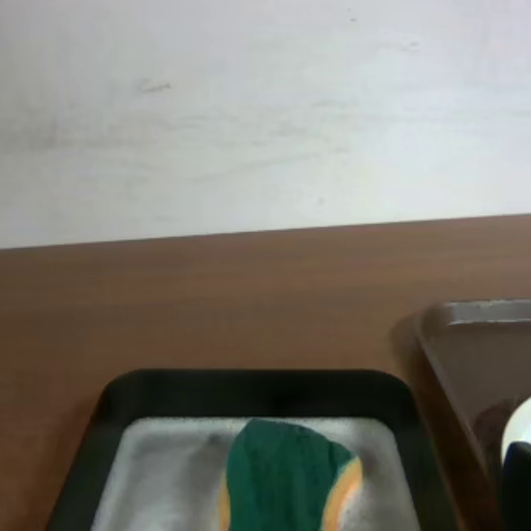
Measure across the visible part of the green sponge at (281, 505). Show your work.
Actual size: about 6.0 cm
Opposite edges: (220, 497), (340, 513)
Size in pixels = sqrt((340 - 220)^2 + (513 - 497)^2) = 121 px
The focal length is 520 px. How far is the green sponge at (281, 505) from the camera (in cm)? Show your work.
Distance = focal length * actual size / size in pixels = 520 * 6.0 / 121 = 25.8 cm
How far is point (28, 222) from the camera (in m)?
0.603
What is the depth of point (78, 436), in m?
0.341
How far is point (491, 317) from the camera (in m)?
0.441
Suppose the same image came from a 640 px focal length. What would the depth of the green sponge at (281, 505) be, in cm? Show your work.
Distance = focal length * actual size / size in pixels = 640 * 6.0 / 121 = 31.7 cm
